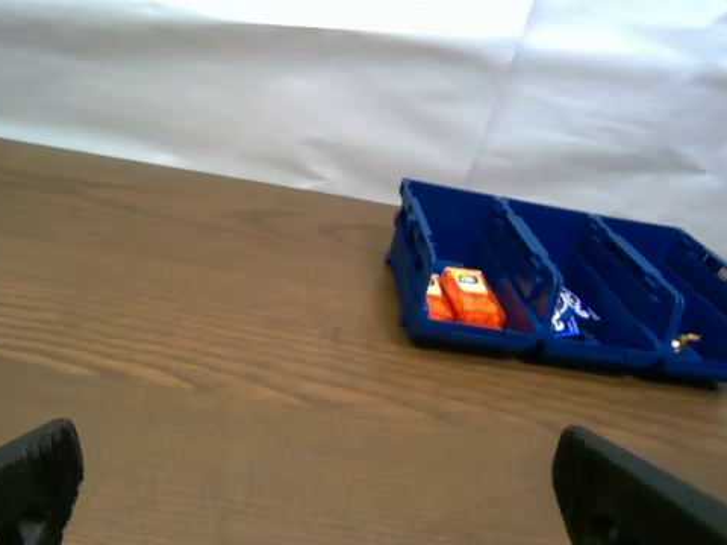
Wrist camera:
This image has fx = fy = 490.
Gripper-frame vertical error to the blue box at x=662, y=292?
down: 4 in
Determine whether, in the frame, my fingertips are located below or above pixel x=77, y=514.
above
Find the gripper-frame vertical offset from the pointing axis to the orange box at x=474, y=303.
down: 5 in
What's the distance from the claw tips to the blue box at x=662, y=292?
~15 in
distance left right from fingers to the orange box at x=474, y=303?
right: 5 in
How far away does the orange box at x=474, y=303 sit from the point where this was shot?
~16 in
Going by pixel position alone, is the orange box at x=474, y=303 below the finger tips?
no
